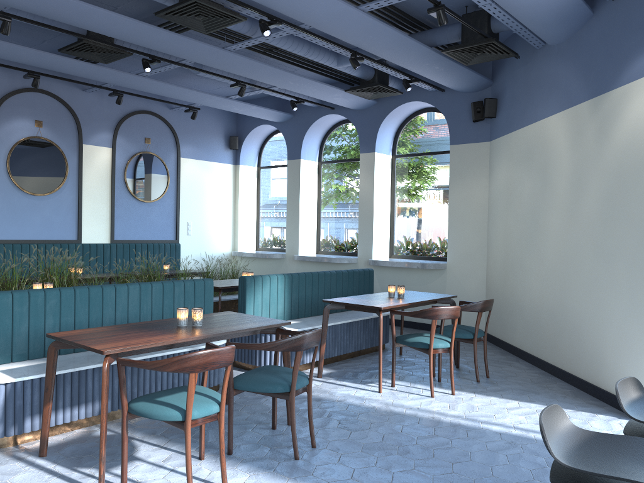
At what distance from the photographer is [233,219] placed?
1090 centimetres

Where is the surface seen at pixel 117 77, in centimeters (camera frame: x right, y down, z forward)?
(-272, -219, 743)

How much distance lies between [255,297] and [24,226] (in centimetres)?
435

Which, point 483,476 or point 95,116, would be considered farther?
point 95,116

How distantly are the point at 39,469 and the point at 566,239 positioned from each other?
4.83 metres

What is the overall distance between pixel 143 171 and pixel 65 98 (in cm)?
163

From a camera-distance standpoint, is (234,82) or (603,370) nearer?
(603,370)

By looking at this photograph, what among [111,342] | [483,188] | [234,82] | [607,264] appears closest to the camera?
[111,342]

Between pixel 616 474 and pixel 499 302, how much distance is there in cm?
574

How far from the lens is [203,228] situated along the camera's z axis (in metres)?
10.4

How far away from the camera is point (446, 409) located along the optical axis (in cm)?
451

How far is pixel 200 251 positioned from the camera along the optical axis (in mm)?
10326

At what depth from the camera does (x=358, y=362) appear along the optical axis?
606cm

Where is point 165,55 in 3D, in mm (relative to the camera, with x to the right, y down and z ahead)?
(-2008, -2388, 7166)

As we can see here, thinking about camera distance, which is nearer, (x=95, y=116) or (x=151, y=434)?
(x=151, y=434)

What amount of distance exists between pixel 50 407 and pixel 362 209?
6182 millimetres

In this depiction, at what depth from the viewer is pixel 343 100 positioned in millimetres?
8388

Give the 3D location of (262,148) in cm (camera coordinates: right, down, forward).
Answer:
(-119, -185, 1112)

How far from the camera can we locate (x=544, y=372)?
5.79 m

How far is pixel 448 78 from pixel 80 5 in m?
4.26

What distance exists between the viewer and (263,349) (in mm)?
3392

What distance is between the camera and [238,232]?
10878 mm

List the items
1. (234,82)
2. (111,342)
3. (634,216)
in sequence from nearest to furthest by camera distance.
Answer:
(111,342)
(634,216)
(234,82)
